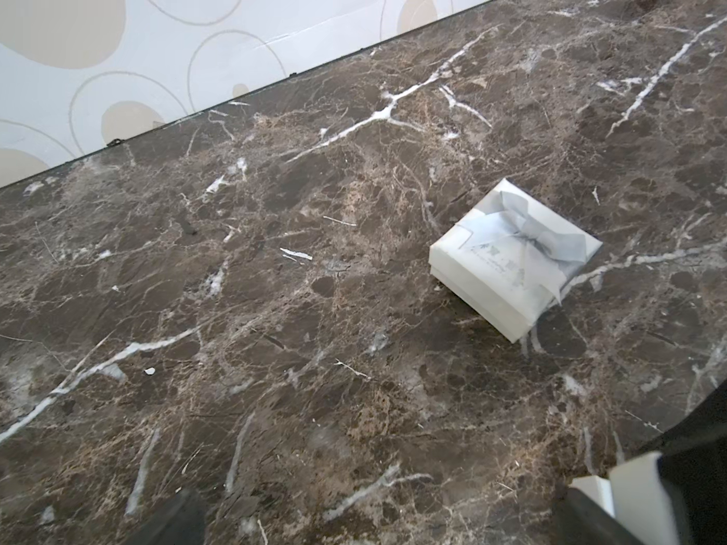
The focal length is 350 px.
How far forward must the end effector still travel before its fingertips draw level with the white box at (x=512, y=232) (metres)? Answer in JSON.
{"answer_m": 0.148}
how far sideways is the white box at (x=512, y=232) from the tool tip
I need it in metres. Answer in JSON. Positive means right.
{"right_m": 0.082}
